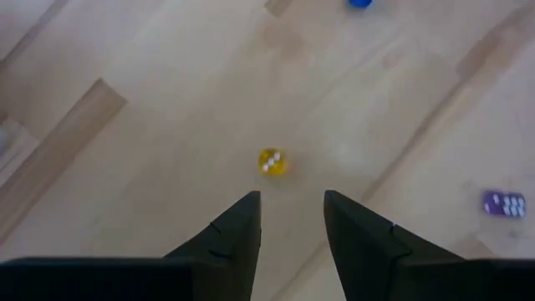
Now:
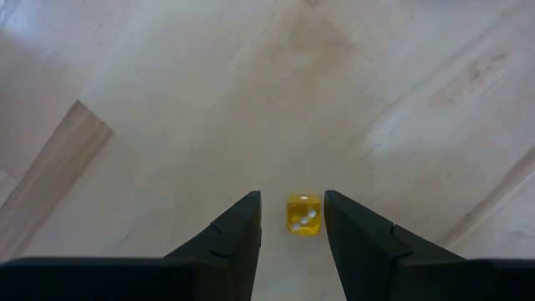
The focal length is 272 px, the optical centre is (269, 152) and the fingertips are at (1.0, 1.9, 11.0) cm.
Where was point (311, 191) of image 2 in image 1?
[278, 146]
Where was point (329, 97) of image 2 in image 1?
[289, 80]
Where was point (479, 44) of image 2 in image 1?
[386, 46]
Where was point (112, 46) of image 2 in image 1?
[132, 39]
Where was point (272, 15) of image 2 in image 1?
[249, 21]
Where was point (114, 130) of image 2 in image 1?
[128, 100]
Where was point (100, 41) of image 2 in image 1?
[122, 34]
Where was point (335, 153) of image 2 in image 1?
[294, 119]
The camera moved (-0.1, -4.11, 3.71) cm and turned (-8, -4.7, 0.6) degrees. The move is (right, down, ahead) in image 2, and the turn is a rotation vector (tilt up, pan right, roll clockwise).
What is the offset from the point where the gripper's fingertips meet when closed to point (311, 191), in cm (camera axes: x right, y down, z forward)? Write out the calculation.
Match in image 1: (278, 146)
Lens distortion: small
With the camera's turn undone = (278, 146) rotated by (8, 4.7, -0.6) degrees = (300, 107)
Disparity in y = 107 - 191 = -84 px
Pixels from centre = 107 - 152 = -45 px
Depth = (focal length * move down - pixels from centre * move ahead) / disparity = (272 * (-4.11) - (-45) * 3.71) / (-84) = (-1117.92 - (-166.95)) / (-84) = -950.97 / (-84) = 11.3 cm
Right of the camera = (x - centre x) * depth / focal length = (311 - 269) * 11.3 / 272 = 1.7 cm
Down from the camera = (y - centre y) * depth / focal length = (191 - 152) * 11.3 / 272 = 1.6 cm
From the fingertips = (right, down, depth) - fingertips = (1.7, 1.6, 11.3) - (1.0, 1.9, 11.0) = (0.7, -0.3, 0.3) cm
Would closing now pinch that exact spot? yes
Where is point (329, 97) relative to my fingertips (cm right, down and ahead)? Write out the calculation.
Match in image 1: (289, 80)
Lens distortion: small
With the camera's turn undone = (289, 80) rotated by (8, 4.7, -0.6) degrees = (312, 36)
Disparity in y = 36 - 97 = -61 px
Pixels from centre = 36 - 152 = -116 px
Depth = (focal length * move down - pixels from centre * move ahead) / disparity = (272 * (-4.11) - (-116) * 3.71) / (-61) = (-1117.92 - (-430.36)) / (-61) = -687.56 / (-61) = 11.3 cm
Right of the camera = (x - centre x) * depth / focal length = (329 - 269) * 11.3 / 272 = 2.5 cm
Down from the camera = (y - centre y) * depth / focal length = (97 - 152) * 11.3 / 272 = -2.3 cm
From the fingertips = (right, down, depth) - fingertips = (2.5, -2.3, 11.3) - (1.0, 1.9, 11.0) = (1.5, -4.2, 0.3) cm
Would closing now pinch that exact spot? no
